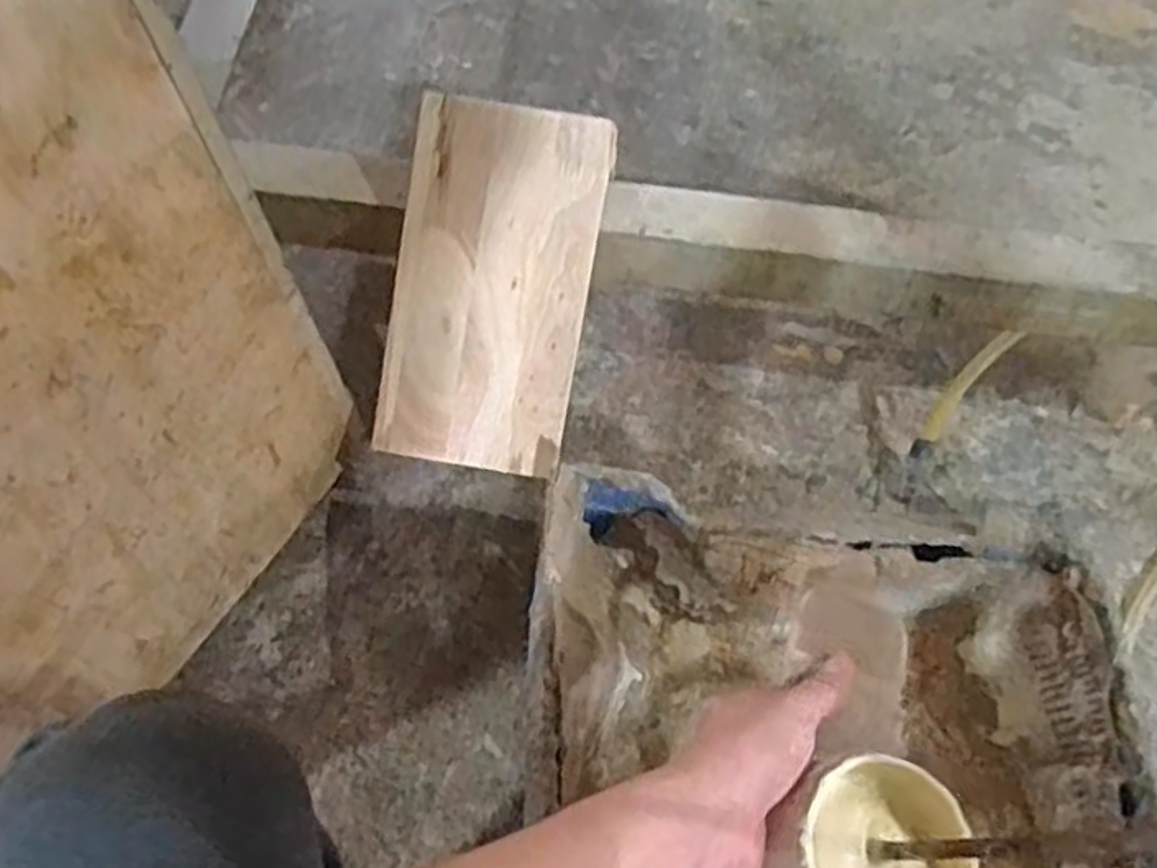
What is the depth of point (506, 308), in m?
0.659
